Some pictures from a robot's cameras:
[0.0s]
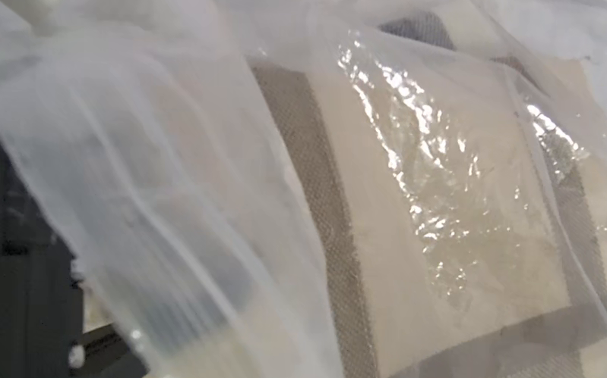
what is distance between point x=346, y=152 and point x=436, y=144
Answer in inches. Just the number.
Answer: 2.3
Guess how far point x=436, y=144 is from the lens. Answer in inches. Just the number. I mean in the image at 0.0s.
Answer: 10.8
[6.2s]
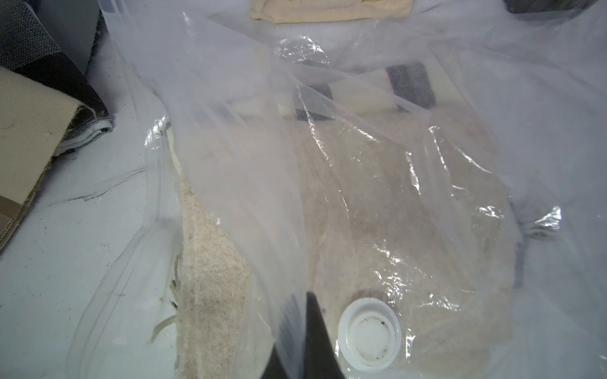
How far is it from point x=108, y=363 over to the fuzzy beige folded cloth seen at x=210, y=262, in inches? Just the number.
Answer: 7.2
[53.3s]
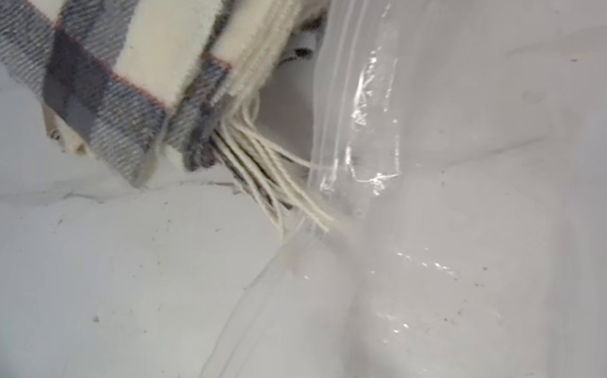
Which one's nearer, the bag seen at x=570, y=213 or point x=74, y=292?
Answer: bag seen at x=570, y=213
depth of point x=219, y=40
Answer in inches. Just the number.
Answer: 11.2
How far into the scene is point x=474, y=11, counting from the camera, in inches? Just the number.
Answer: 12.0
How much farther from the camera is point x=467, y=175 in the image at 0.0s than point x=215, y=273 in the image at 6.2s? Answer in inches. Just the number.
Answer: 2.7
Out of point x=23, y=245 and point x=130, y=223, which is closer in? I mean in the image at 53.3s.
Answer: point x=130, y=223
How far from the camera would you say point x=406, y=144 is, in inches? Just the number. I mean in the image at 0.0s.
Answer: 10.5
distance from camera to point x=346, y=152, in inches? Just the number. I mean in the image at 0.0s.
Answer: 9.7
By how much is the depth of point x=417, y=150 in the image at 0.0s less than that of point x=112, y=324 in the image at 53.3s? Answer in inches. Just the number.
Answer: 4.6
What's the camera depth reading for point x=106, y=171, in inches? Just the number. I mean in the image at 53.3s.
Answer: 16.9
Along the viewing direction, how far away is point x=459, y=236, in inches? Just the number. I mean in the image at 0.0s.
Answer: 10.3
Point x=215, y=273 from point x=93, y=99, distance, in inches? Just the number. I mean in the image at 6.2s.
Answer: 11.6
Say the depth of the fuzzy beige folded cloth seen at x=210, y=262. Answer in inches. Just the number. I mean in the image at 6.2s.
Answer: 8.1
